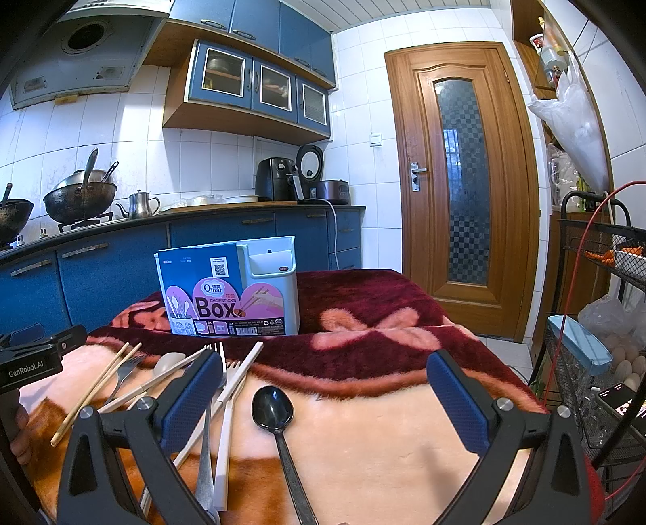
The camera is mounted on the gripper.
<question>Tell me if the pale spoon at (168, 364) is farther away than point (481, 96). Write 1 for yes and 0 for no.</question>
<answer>0</answer>
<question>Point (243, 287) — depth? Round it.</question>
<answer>around 27 centimetres</answer>
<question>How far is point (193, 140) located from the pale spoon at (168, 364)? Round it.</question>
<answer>around 134 centimetres</answer>
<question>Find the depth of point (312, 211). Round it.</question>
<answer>around 120 centimetres</answer>
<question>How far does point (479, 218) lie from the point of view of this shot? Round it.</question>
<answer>around 117 centimetres</answer>
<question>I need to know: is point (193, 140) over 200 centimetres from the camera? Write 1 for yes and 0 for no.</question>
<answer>0</answer>
